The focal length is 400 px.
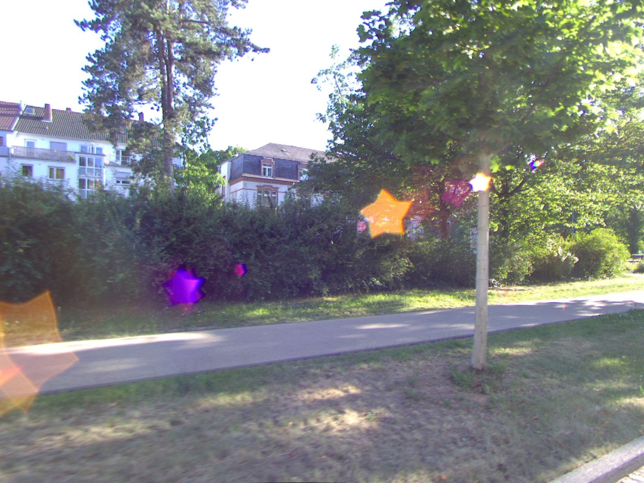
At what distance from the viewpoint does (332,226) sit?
29.8 feet

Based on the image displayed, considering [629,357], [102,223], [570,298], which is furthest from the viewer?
[570,298]

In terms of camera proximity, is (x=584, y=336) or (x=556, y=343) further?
(x=584, y=336)

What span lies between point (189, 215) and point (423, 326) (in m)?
5.10

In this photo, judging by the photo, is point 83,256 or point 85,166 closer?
point 83,256

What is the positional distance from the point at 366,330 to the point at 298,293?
187 centimetres

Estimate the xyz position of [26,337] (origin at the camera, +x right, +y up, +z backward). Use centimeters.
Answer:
(-475, -148, -613)

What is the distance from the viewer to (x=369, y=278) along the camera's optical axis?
10410mm

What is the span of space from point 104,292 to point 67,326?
115 cm

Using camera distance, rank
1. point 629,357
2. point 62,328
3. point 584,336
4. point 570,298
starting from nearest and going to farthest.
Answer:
point 629,357, point 62,328, point 584,336, point 570,298

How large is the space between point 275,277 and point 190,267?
183 cm

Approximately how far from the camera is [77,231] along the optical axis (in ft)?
21.4

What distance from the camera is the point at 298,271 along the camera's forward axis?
8.86 meters

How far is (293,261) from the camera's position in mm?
9004

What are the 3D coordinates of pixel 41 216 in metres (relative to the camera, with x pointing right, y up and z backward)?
(-5.19, 0.45, -7.08)

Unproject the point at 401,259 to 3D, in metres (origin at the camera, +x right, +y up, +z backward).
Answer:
(2.22, -0.47, -11.25)

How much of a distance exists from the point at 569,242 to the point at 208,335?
56.0ft

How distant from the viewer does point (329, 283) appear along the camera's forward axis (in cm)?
1001

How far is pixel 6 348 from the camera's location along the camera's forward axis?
19.0 feet

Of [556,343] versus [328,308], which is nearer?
[556,343]

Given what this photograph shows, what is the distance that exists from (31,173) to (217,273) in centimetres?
4396

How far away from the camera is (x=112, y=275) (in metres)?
6.68

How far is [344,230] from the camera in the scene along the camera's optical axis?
9.91 m
